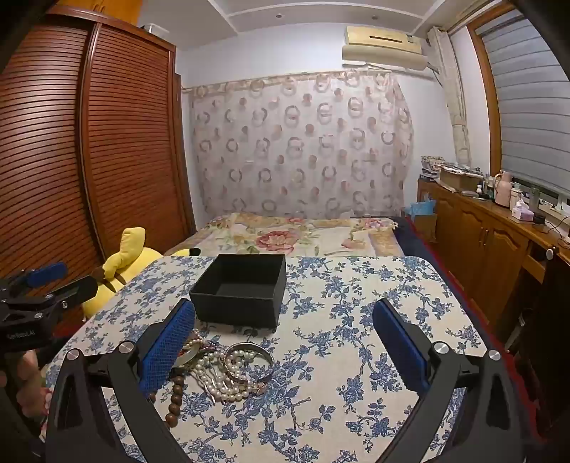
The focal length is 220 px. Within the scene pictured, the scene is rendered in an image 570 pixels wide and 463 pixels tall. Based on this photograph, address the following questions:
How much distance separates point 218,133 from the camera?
2.044 m

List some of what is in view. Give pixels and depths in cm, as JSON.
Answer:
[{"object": "blue-floral tablecloth", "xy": [356, 356], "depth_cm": 23.5}]

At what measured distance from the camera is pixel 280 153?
6.763 ft

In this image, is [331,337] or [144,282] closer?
[331,337]

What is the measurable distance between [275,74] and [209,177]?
1323mm

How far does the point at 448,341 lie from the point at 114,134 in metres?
1.325

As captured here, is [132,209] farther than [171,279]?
Yes

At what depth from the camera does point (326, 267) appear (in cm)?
44.0

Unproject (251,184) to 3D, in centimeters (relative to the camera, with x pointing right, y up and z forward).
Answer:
(-34.1, 58.3, 222.2)

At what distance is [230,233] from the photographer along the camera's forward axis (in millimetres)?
1366

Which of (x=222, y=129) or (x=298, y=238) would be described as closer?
(x=298, y=238)

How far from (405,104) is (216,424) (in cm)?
248.5

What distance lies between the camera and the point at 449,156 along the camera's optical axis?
172.4cm

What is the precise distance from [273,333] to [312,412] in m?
0.132

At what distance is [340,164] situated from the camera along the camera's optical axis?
201.7cm

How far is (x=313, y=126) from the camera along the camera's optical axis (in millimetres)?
1915

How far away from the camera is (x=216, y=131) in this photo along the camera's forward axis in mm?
2035

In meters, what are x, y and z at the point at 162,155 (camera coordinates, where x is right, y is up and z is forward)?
(-0.750, 0.527, 1.137)
